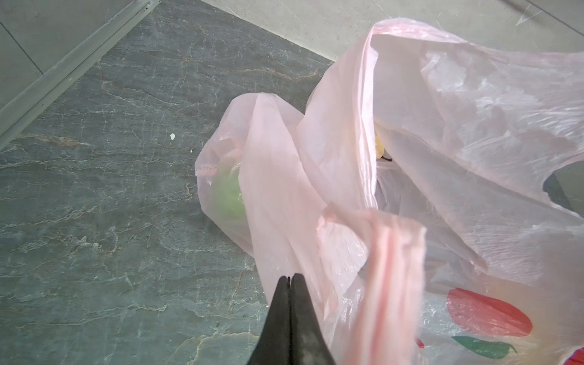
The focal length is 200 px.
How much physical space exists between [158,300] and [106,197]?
0.129 meters

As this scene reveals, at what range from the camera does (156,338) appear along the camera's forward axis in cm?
20.3

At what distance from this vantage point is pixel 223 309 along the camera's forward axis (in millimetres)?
228

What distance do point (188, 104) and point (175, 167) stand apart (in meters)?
0.107

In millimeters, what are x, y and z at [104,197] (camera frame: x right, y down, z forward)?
(-221, 26, 240)

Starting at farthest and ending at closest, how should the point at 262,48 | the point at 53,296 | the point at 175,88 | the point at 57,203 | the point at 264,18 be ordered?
the point at 264,18, the point at 262,48, the point at 175,88, the point at 57,203, the point at 53,296

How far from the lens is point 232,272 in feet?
0.809

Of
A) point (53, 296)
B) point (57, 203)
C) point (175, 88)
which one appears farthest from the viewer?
point (175, 88)

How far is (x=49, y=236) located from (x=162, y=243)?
4.14 inches

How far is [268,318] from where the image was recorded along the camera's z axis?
70 millimetres

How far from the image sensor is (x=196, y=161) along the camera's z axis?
290 millimetres

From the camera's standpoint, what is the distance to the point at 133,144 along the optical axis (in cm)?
27.6

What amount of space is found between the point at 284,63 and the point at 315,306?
17.43 inches

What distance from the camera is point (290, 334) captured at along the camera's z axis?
67 millimetres

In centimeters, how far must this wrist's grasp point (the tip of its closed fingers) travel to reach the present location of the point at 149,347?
20.4

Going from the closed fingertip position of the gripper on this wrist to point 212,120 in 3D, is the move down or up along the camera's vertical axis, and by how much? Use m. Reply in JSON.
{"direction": "up", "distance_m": 0.130}

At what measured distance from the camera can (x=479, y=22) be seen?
0.414 meters

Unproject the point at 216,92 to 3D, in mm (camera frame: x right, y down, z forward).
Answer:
(-131, -132, 354)

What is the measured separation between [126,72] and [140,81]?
0.086 feet

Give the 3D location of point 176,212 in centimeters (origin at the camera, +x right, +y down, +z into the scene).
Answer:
(-14.5, 4.6, 25.6)

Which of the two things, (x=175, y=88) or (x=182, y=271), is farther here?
(x=175, y=88)

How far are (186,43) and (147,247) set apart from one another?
13.44 inches

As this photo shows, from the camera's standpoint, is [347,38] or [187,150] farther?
[347,38]

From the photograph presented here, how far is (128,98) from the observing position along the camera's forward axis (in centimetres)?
30.1

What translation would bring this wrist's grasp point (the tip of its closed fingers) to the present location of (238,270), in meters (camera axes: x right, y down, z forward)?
(-0.064, 0.059, 0.155)

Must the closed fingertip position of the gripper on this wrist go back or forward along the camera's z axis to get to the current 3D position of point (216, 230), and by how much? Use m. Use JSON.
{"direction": "forward", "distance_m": 0.167}

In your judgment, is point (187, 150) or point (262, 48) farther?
point (262, 48)
